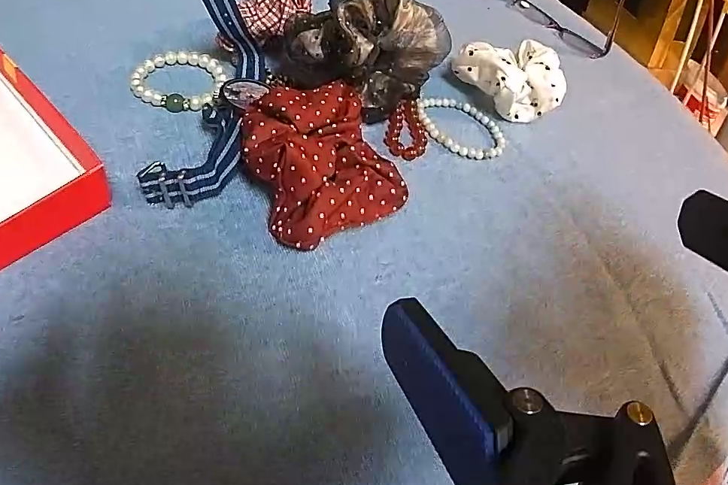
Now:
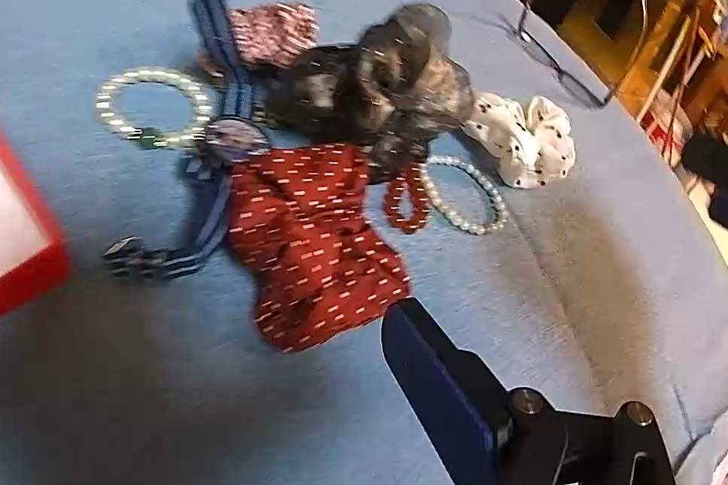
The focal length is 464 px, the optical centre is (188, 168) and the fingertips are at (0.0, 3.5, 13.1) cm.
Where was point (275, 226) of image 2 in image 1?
[276, 141]
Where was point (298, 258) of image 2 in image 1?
[295, 159]
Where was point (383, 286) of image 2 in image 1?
[381, 187]
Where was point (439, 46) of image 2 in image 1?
out of view
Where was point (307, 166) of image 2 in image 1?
[304, 98]
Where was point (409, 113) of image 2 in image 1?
[392, 52]
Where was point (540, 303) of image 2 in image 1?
[546, 212]
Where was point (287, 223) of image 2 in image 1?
[286, 137]
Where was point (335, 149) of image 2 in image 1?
[329, 86]
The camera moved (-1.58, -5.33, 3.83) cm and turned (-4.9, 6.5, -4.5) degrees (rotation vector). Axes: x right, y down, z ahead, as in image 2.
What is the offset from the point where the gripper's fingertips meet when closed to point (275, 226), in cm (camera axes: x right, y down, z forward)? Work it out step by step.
In image 1: (276, 141)
Lens distortion: small
Corrected for the turn = (276, 141) rotated by (4.9, -6.5, 4.5) degrees = (226, 107)
Shift in y = 107 - 226 = -119 px
Pixels from centre = 107 - 168 = -61 px
Depth = (focal length * move down - pixels from centre * move ahead) / shift = (464 * (-5.33) - (-61) * 3.83) / (-119) = (-2473.12 - (-233.63)) / (-119) = -2239.49 / (-119) = 18.8 cm
Right of the camera = (x - centre x) * depth / focal length = (275 - 188) * 18.8 / 464 = 3.5 cm
Down from the camera = (y - centre y) * depth / focal length = (226 - 168) * 18.8 / 464 = 2.4 cm
Offset = (right, down, depth) - fingertips = (3.5, 2.4, 18.8) - (0.0, 3.5, 13.1) = (3.5, -1.1, 5.7) cm
Between the fingers? no
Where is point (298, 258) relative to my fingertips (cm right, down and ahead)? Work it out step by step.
In image 1: (295, 159)
Lens distortion: small
Corrected for the turn = (295, 159) rotated by (4.9, -6.5, 4.5) degrees = (243, 126)
Shift in y = 126 - 258 = -132 px
Pixels from centre = 126 - 168 = -42 px
Depth = (focal length * move down - pixels from centre * move ahead) / shift = (464 * (-5.33) - (-42) * 3.83) / (-132) = (-2473.12 - (-160.86)) / (-132) = -2312.26 / (-132) = 17.5 cm
Right of the camera ≈ 4.3 cm
Down from the camera ≈ 3.5 cm
Offset = (right, down, depth) - fingertips = (4.3, 3.5, 17.5) - (0.0, 3.5, 13.1) = (4.3, 0.0, 4.4) cm
Between the fingers? no
